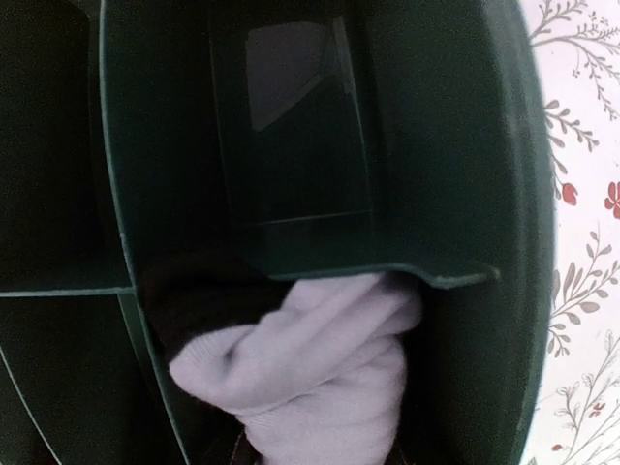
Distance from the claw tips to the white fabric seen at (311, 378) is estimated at 2.0 in.
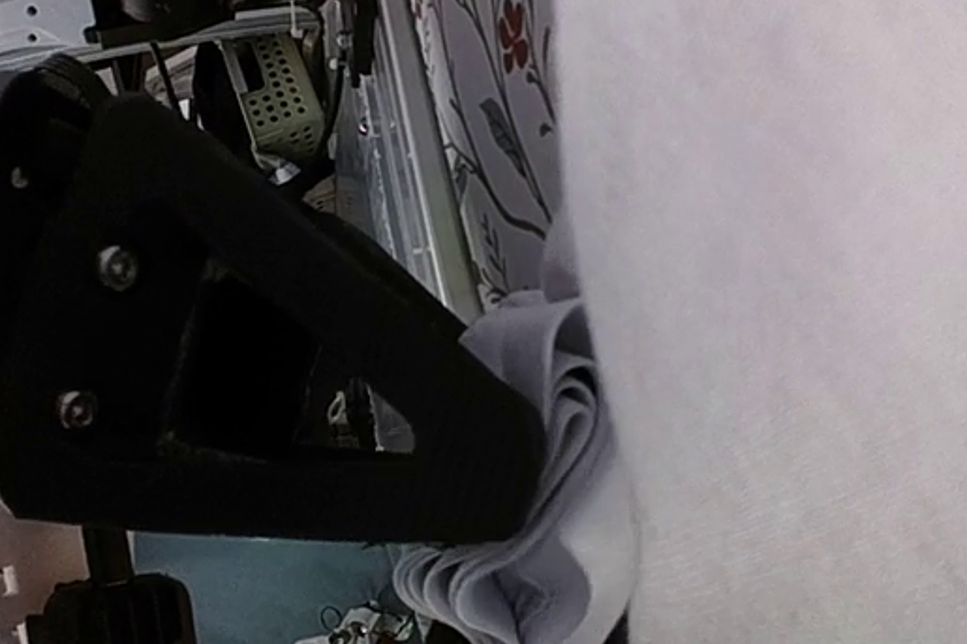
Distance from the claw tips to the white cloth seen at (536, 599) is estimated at 0.7 in.
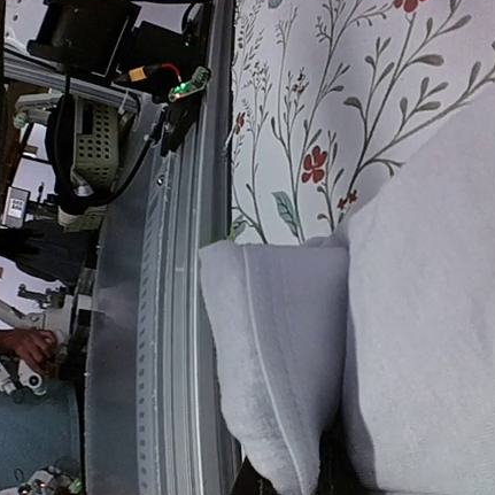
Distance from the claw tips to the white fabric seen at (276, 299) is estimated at 1.7 in.
